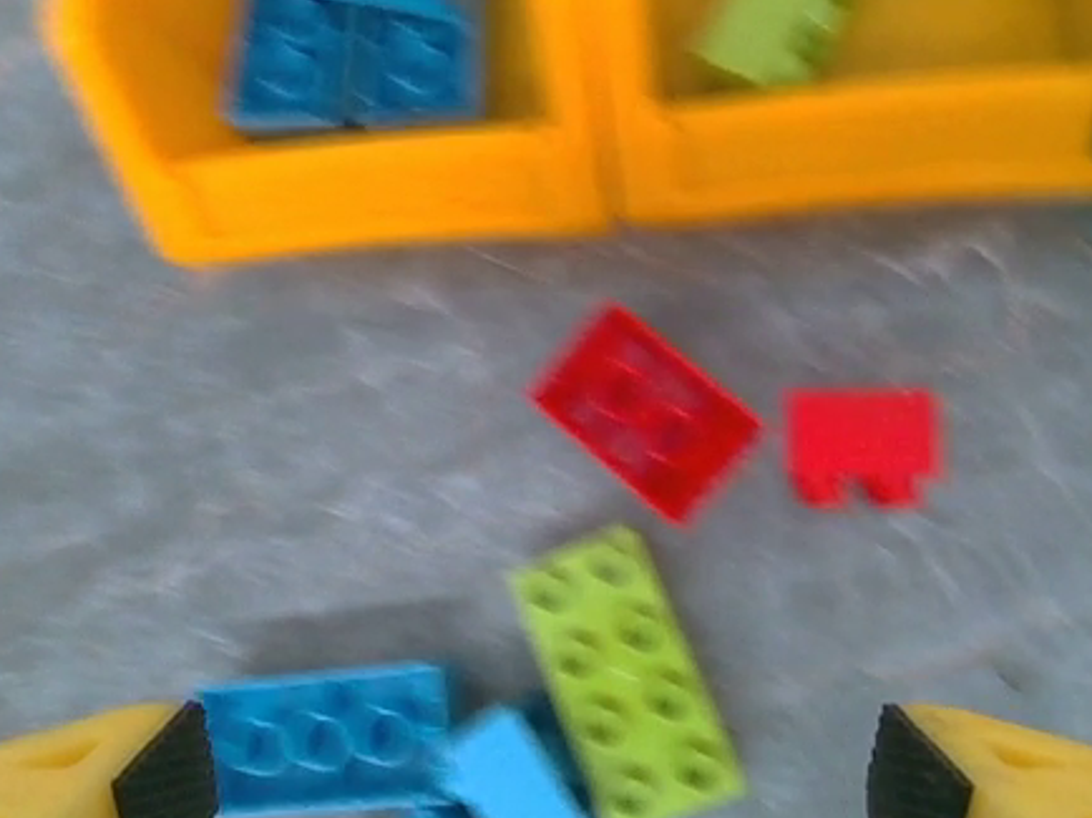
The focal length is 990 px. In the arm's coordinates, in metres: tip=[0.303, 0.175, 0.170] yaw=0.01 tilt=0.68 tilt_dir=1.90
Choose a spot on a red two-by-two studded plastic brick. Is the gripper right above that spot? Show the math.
Red two-by-two studded plastic brick: pixel (630, 398)
Spot straight below the gripper: (687, 644)
Error right in the picture ≈ -0.011 m
Error up in the picture ≈ 0.056 m
Picture right, in the arm's axes = (cos(yaw), sin(yaw)) = (cos(0.01), sin(0.01)) = (1.000, 0.010)
Picture up, in the arm's axes = (-sin(yaw), cos(yaw)) = (-0.010, 1.000)
Move = error right × picture right + error up × picture up = -0.011 × (1.000, 0.010) + 0.056 × (-0.010, 1.000) = (-0.012, 0.056) m
New position = tip + move = (0.303, 0.175) + (-0.012, 0.056) = (0.291, 0.231) m
Length of the move = √((-0.012)² + 0.056²) = 0.057 m
Lined up (within 0.02 m)? 0.057 ≥ 0.02, so no
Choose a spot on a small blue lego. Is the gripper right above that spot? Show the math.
Small blue lego: pixel (315, 741)
Spot straight below the gripper: (687, 644)
Error right in the picture ≈ -0.089 m
Error up in the picture ≈ -0.024 m
Picture right, in the arm's axes = (cos(yaw), sin(yaw)) = (cos(0.01), sin(0.01)) = (1.000, 0.010)
Picture up, in the arm's axes = (-sin(yaw), cos(yaw)) = (-0.010, 1.000)
Move = error right × picture right + error up × picture up = -0.089 × (1.000, 0.010) + (-0.024) × (-0.010, 1.000) = (-0.089, -0.025) m
New position = tip + move = (0.303, 0.175) + (-0.089, -0.025) = (0.214, 0.150) m
Length of the move = √((-0.089)² + (-0.025)²) = 0.092 m
Lined up (within 0.02 m)? 0.092 ≥ 0.02, so no
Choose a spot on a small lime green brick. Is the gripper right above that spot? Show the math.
Small lime green brick: pixel (652, 741)
Spot straight below the gripper: (687, 644)
Error right in the picture ≈ -0.008 m
Error up in the picture ≈ -0.022 m
Picture right, in the arm's axes = (cos(yaw), sin(yaw)) = (cos(0.01), sin(0.01)) = (1.000, 0.010)
Picture up, in the arm's axes = (-sin(yaw), cos(yaw)) = (-0.010, 1.000)
Move = error right × picture right + error up × picture up = -0.008 × (1.000, 0.010) + (-0.022) × (-0.010, 1.000) = (-0.008, -0.022) m
New position = tip + move = (0.303, 0.175) + (-0.008, -0.022) = (0.295, 0.153) m
Length of the move = √((-0.008)² + (-0.022)²) = 0.023 m
Lined up (within 0.02 m)? 0.023 ≥ 0.02, so no
